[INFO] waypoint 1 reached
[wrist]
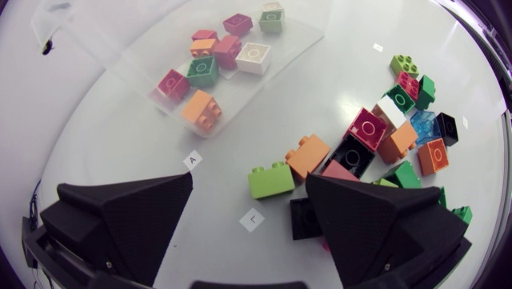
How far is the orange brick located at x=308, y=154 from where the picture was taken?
12.9 centimetres.
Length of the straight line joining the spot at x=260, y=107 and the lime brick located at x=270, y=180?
8.9 centimetres.
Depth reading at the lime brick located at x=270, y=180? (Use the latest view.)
12.6 centimetres.
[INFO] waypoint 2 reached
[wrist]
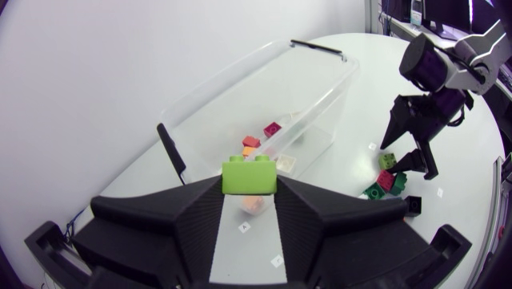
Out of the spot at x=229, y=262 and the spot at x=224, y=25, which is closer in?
The spot at x=229, y=262.
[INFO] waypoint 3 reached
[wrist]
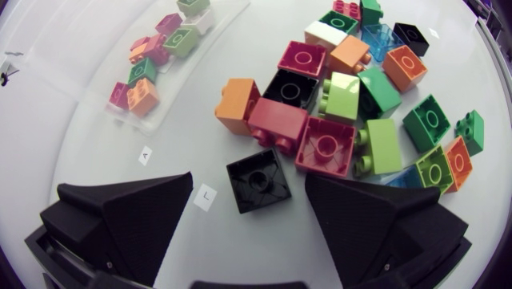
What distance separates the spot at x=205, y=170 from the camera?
13.9 centimetres.
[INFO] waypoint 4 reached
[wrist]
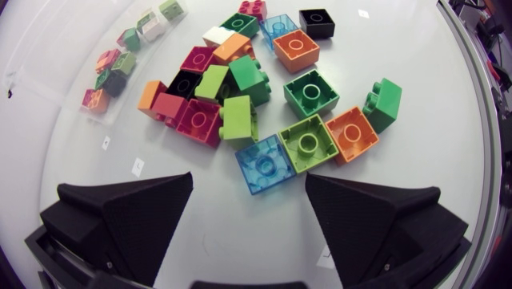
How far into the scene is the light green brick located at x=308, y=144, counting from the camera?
12.4 centimetres.
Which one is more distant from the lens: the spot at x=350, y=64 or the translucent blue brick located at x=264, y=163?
The spot at x=350, y=64.
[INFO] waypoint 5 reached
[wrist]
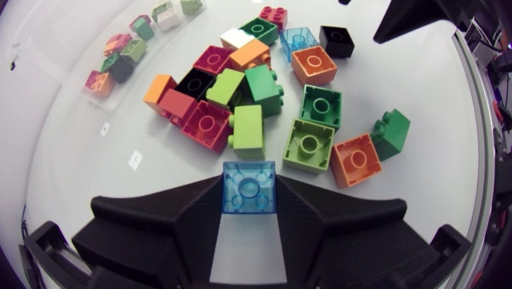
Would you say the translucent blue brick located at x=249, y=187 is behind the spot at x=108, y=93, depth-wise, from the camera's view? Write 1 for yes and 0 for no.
0
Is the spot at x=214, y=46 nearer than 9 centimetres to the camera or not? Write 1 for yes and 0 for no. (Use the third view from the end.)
0
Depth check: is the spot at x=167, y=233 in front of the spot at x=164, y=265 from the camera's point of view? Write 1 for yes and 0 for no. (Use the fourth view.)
1
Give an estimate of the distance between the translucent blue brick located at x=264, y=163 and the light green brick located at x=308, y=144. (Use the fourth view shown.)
3.5 centimetres.
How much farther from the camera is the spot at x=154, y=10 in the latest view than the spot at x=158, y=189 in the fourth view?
10.4 centimetres.
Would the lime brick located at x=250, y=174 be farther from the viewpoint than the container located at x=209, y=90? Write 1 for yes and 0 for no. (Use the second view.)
0
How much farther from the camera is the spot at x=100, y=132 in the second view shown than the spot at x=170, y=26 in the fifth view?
17.1 centimetres.
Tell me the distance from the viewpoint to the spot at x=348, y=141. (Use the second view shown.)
33.7 centimetres.
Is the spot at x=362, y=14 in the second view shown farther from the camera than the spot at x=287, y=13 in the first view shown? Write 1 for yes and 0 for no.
1
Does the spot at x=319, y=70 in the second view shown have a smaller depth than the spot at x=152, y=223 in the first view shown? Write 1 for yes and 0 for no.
0
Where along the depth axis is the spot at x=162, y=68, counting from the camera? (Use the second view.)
43.6 centimetres.
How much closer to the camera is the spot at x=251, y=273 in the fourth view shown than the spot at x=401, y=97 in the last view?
3.1 centimetres.
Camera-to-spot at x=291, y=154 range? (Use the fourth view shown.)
12.3 centimetres.
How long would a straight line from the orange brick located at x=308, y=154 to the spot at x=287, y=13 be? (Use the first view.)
12.1 centimetres.
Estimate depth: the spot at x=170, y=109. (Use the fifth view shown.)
13.8 centimetres.
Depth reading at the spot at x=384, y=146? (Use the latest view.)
11.0 centimetres.
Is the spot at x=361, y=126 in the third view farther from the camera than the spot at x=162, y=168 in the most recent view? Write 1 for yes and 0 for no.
0
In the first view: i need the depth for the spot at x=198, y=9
7.7 centimetres.
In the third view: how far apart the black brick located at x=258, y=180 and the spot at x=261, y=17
19.3 centimetres.
